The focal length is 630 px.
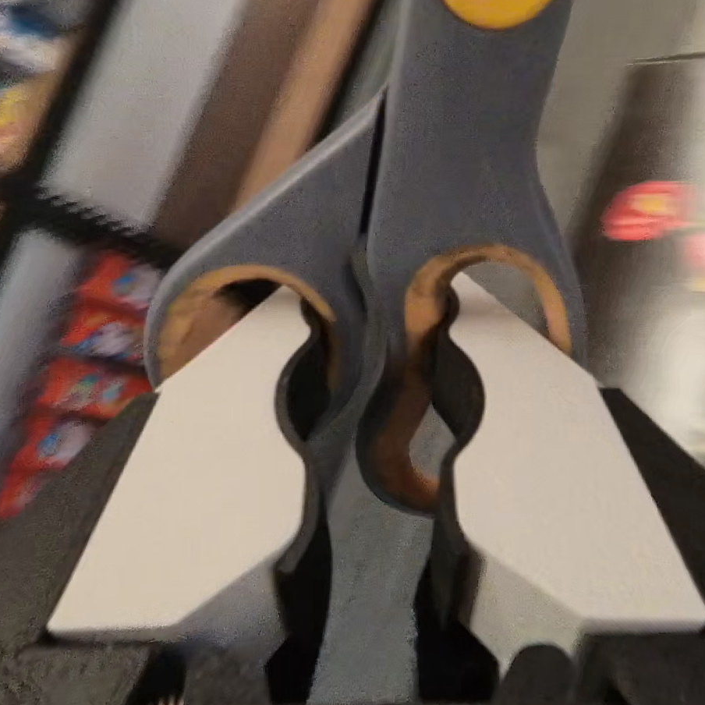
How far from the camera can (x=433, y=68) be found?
0.293 feet

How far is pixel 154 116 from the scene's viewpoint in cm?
193.1

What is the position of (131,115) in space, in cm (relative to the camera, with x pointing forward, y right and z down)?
(188.6, -65.7, -72.0)

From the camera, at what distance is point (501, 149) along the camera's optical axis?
0.094 meters

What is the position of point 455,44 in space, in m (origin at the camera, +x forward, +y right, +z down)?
(0.087, 0.015, -0.045)

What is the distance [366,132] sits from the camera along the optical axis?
0.098m

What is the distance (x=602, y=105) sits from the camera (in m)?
0.504

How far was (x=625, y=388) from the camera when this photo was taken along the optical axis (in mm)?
243

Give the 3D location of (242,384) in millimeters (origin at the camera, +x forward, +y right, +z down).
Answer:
(98, -16, 4)

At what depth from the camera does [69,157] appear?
1.797m

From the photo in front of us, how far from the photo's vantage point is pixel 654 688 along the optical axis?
59 millimetres

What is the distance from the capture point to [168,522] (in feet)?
0.253
